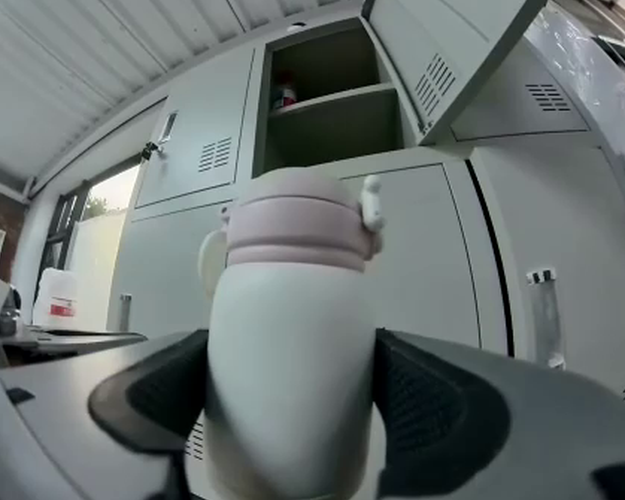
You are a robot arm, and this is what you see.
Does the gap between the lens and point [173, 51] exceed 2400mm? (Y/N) N
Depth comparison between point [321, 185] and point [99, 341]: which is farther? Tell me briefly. Point [99, 341] sits farther back.
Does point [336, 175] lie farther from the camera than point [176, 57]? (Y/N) N
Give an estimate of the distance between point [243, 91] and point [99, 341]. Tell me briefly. I'd say 475mm.
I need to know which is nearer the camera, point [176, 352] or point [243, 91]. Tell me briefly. Point [176, 352] is in front.
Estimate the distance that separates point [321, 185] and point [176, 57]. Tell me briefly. About 1993mm.
